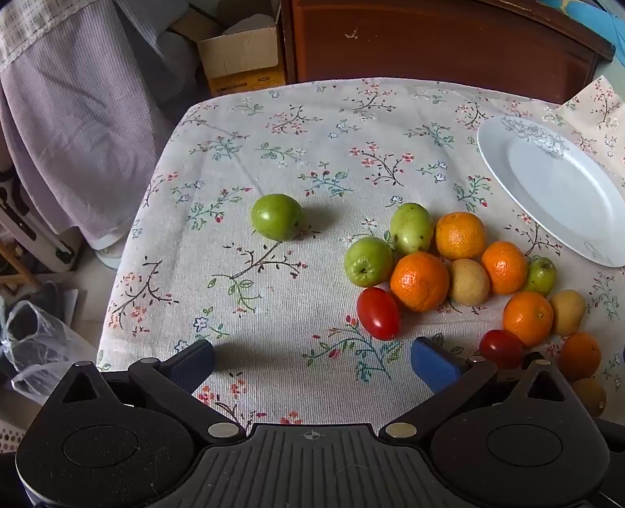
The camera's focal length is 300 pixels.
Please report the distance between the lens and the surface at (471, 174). Roughly 22.8 cm from the viewpoint.
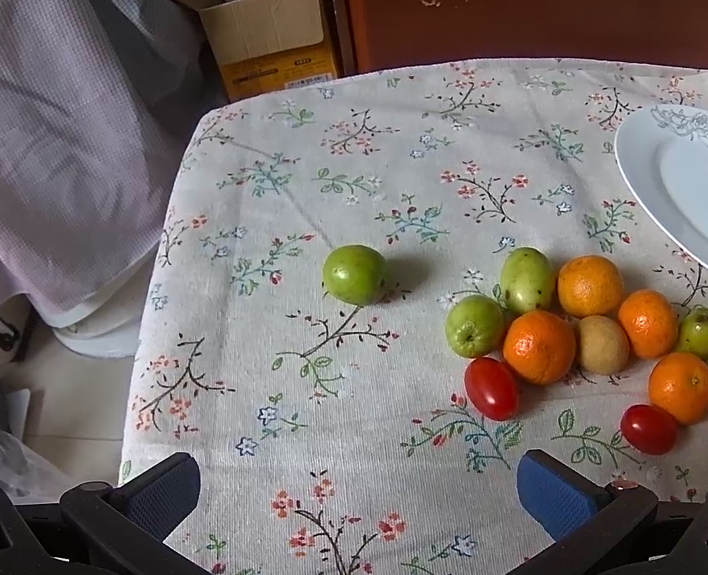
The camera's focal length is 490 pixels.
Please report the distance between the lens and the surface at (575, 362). Roughly 21.1 cm from the viewpoint.
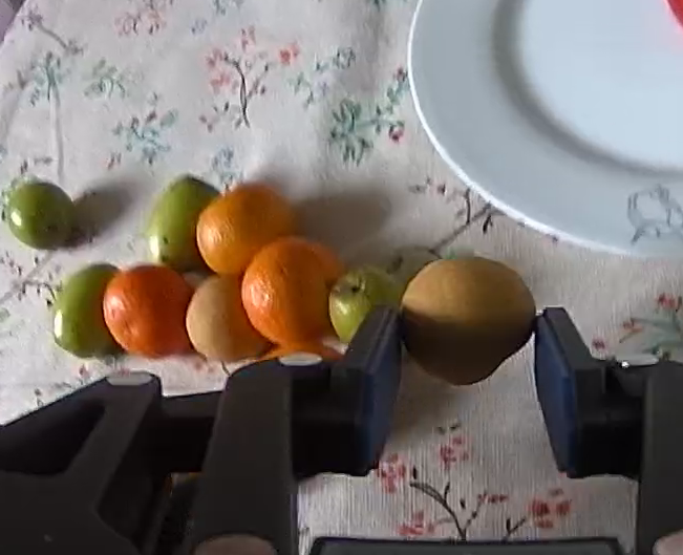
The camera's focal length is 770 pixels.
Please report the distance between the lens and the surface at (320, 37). Roughly 31.2 cm from the viewpoint.
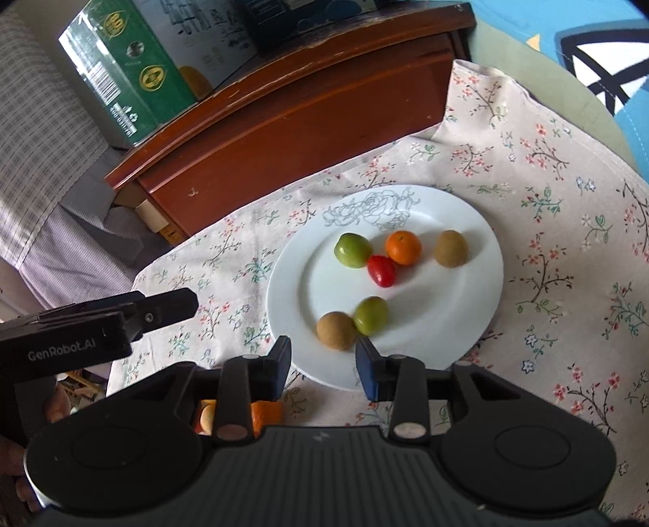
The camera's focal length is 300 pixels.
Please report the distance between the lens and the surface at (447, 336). Roughly 18.9 cm from the viewpoint.
